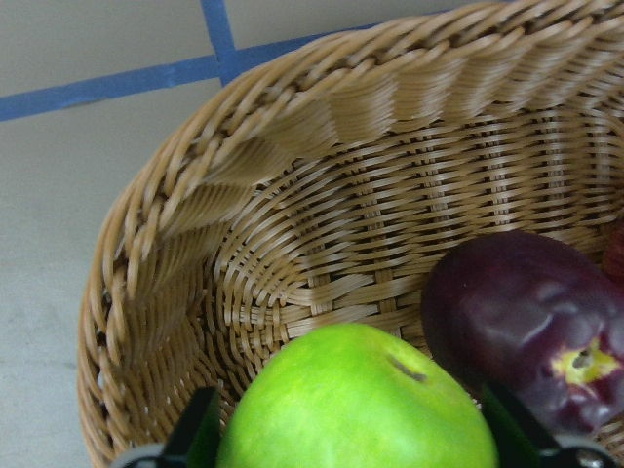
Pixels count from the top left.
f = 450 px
Q1. Tell me: the spot at pixel <132, 294> or the spot at pixel <487, 448>, which is nearer the camera?
A1. spot at pixel <487, 448>

